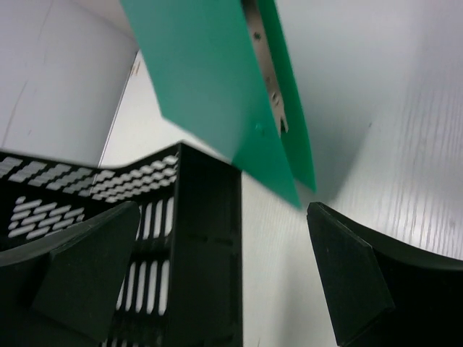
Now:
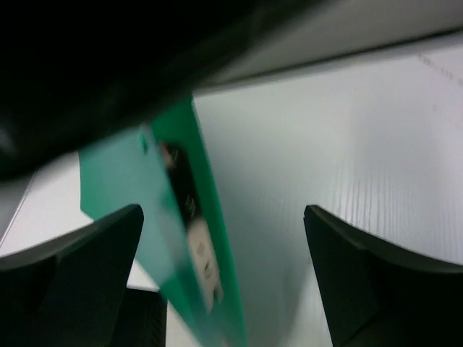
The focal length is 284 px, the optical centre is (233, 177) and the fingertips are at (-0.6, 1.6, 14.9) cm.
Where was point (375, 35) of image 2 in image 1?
out of view
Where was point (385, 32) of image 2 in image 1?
out of view
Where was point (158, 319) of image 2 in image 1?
[235, 182]
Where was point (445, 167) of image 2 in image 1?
out of view
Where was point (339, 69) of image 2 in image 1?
out of view
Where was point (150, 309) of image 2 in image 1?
[228, 175]
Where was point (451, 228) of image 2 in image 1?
out of view
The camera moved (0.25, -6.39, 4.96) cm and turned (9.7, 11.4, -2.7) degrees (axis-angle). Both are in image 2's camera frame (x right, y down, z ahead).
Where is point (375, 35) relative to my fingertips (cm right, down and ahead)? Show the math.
In image 1: out of view, so can't triangulate
Estimated depth: about 26.3 cm
Right of the camera: about 13.4 cm
Down from the camera: about -13.4 cm
From the fingertips = (right, down, depth) - fingertips = (13.4, -13.4, 26.3) - (-0.6, 1.6, 14.9) = (14.0, -15.0, 11.4) cm
If I closed now, would that point be between the fingertips? no
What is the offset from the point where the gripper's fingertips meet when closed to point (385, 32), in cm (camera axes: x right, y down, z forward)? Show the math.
In image 1: out of view, so can't triangulate
Estimated depth: about 25.8 cm
Right of the camera: about 14.1 cm
Down from the camera: about -13.4 cm
From the fingertips = (right, down, depth) - fingertips = (14.1, -13.4, 25.8) - (-0.6, 1.6, 14.9) = (14.7, -15.0, 10.9) cm
If I closed now, would that point be between the fingertips? no
